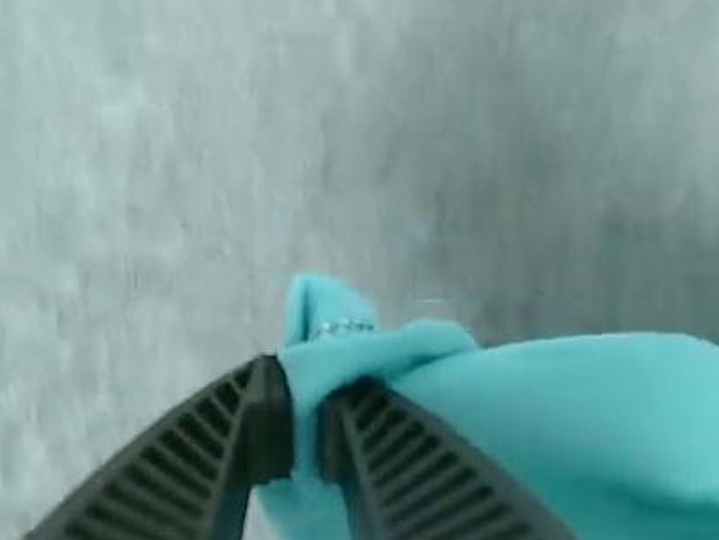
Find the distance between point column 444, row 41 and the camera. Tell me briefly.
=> 272 millimeters from the camera.
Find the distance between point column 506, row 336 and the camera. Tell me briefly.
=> 260 millimeters from the camera.
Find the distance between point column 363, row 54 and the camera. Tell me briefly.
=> 270 millimeters from the camera.
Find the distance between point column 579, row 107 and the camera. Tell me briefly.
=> 272 millimeters from the camera.
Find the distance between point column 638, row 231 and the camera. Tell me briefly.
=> 267 millimeters from the camera.
